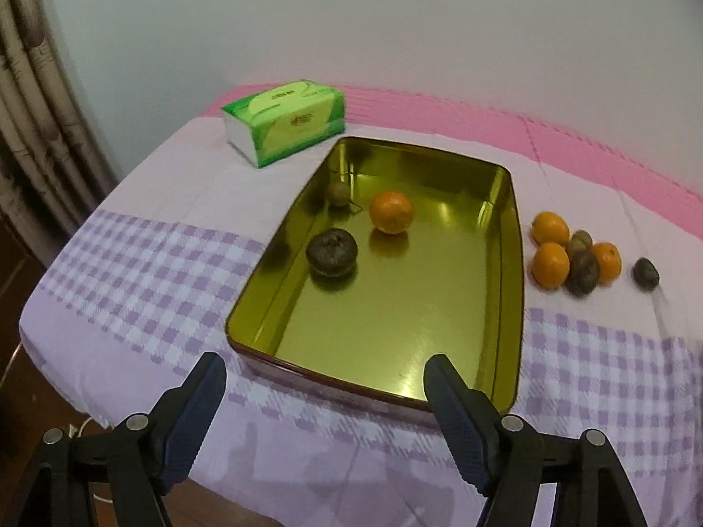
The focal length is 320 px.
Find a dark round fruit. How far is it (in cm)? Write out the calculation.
Position in the image: (332, 251)
Opposite edges: (306, 252), (357, 252)
Apparent size = 357 - 306 = 51 px
Actual size ~ 3.9 cm
Depth = focal length * actual size / apparent size = 320 * 3.9 / 51 = 24.5 cm
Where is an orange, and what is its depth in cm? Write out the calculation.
Position in the image: (390, 211)
Opposite edges: (369, 212), (413, 212)
Apparent size = 413 - 369 = 44 px
Actual size ~ 3.7 cm
Depth = focal length * actual size / apparent size = 320 * 3.7 / 44 = 26.9 cm
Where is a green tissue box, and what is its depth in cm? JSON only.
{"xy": [271, 124], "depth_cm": 33.2}
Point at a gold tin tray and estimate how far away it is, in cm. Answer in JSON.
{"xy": [442, 286], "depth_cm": 24.4}
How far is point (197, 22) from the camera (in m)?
0.471
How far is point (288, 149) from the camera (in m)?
0.367
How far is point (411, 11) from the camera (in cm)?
36.7
